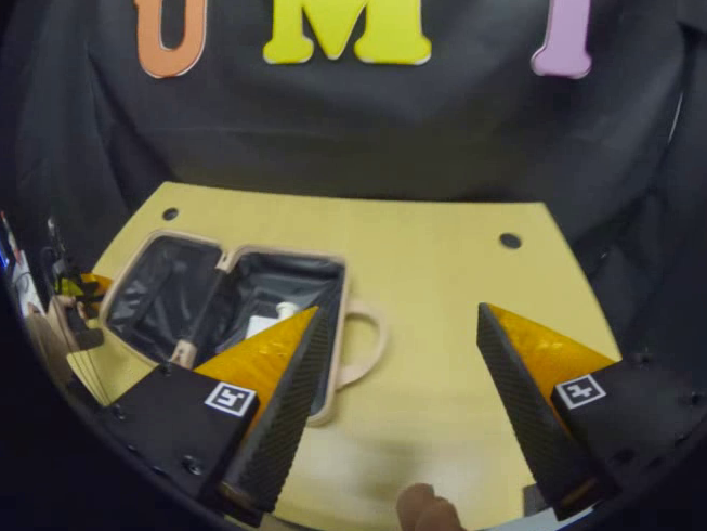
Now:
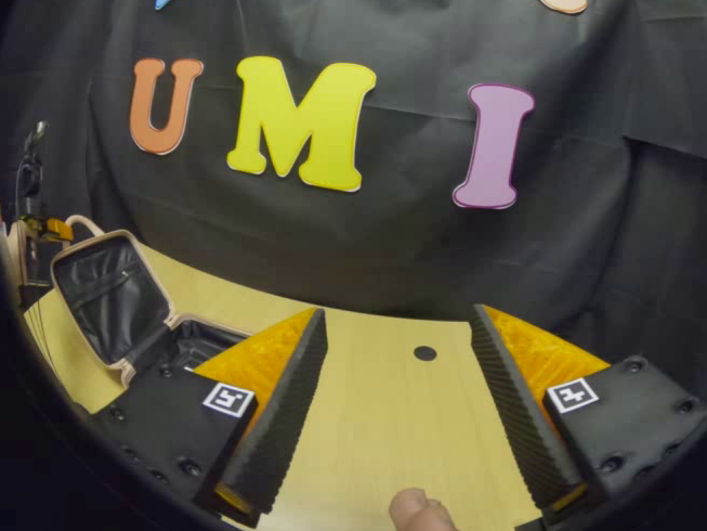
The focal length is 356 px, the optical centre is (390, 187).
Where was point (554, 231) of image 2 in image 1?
[625, 106]
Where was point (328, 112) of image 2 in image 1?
out of view
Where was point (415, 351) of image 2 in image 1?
[499, 239]
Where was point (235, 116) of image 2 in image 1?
[267, 4]
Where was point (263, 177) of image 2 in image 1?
[311, 64]
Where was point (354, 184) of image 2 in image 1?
[423, 54]
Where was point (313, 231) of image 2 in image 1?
[377, 114]
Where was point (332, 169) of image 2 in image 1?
[396, 40]
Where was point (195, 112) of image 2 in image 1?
[216, 14]
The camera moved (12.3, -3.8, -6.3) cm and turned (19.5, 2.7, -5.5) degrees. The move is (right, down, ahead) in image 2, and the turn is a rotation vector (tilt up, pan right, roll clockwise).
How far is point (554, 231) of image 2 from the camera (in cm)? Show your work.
Same point in image 1: (625, 106)
Lens distortion: too large to triangulate
Depth by eye ~ 79.8 cm
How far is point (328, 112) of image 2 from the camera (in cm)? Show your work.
Same point in image 1: out of view, so can't triangulate
Depth by eye ~ 75.7 cm
